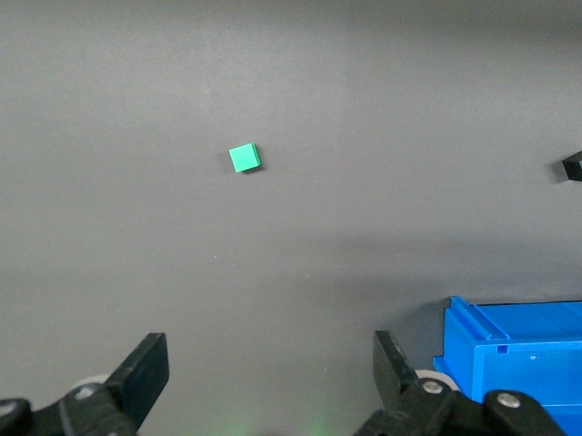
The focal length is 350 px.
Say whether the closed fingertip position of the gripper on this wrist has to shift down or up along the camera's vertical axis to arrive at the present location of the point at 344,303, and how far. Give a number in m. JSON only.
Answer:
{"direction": "down", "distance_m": 0.079}

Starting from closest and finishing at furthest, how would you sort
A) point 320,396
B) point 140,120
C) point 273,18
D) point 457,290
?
point 273,18 < point 140,120 < point 457,290 < point 320,396

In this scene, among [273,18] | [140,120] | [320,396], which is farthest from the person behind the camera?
[320,396]

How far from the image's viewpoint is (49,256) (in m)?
0.604

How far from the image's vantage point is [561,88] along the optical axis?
1.716 feet

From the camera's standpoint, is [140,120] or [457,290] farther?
[457,290]

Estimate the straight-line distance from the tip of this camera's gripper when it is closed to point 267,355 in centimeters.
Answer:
50.3

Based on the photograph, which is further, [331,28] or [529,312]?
[529,312]

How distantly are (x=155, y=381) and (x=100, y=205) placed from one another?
52.6 centimetres

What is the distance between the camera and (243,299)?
61.1 cm

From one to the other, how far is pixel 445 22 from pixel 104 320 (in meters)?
0.740

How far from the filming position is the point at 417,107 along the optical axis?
535 millimetres

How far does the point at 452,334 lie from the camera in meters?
0.566

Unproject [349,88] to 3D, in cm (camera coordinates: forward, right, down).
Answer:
(53.2, 8.4, -20.2)

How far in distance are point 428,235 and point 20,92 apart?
2.257 feet

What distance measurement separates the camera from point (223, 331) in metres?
0.626

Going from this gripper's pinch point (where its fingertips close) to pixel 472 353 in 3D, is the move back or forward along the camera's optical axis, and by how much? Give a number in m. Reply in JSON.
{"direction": "forward", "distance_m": 0.298}

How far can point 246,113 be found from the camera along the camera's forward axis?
0.544 metres

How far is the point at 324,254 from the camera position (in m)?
0.590

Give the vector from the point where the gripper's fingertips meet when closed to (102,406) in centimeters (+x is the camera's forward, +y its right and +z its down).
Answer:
(-6.7, -4.3, -1.1)

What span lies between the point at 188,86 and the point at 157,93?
0.050 meters

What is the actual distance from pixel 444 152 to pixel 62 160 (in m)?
0.612

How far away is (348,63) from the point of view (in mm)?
524

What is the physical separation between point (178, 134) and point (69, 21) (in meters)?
0.226

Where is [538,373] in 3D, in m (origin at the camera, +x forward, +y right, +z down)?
(0.621, 0.436, 0.271)

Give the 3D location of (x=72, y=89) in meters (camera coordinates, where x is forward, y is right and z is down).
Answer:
(0.544, -0.345, -0.206)

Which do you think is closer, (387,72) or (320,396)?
(387,72)
